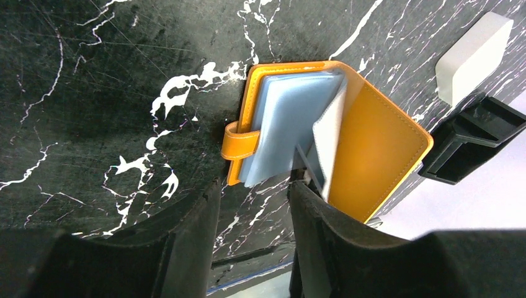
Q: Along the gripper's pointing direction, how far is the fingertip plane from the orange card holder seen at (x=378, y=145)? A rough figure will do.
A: 4cm.
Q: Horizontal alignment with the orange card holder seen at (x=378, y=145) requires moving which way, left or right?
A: Right.
